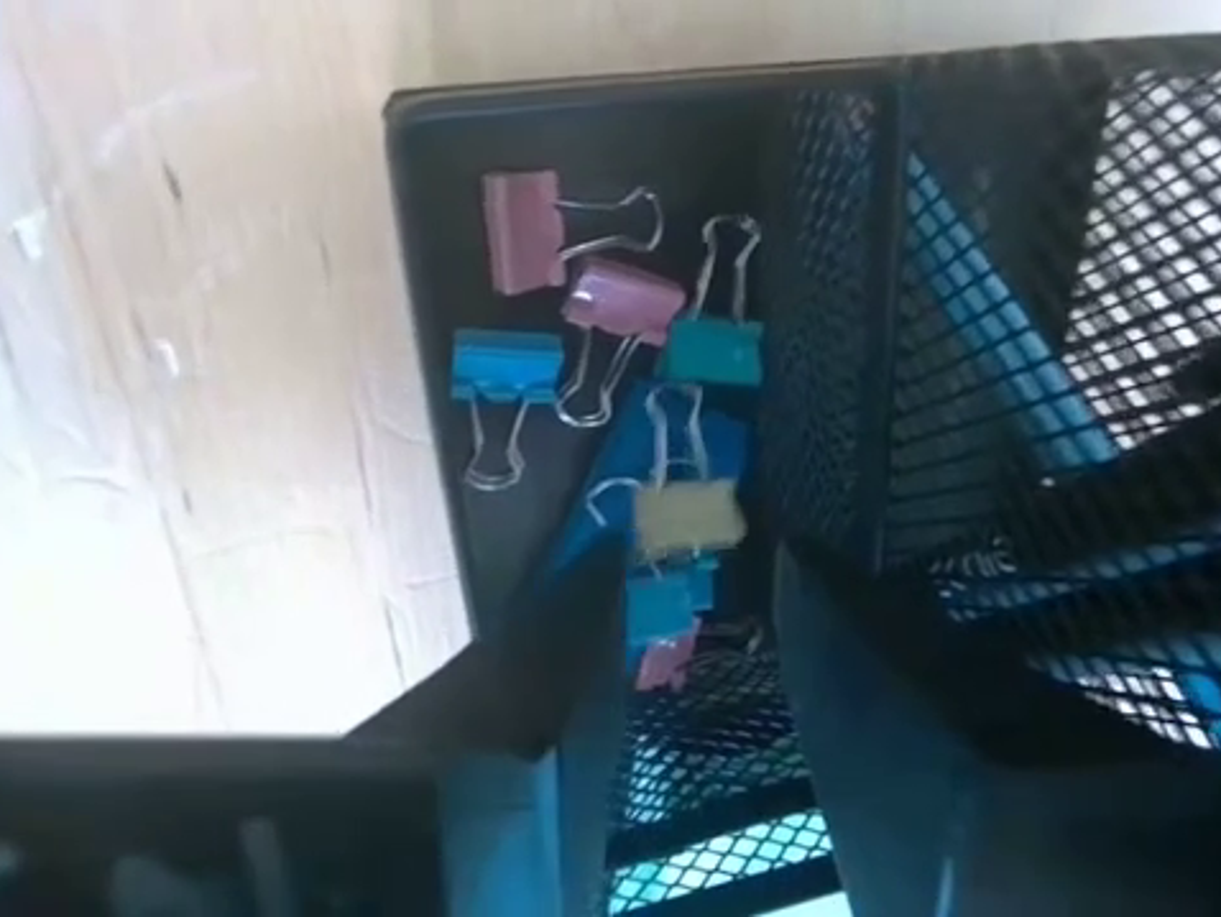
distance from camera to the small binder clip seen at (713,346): 12 centimetres.
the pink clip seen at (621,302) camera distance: 11 centimetres.
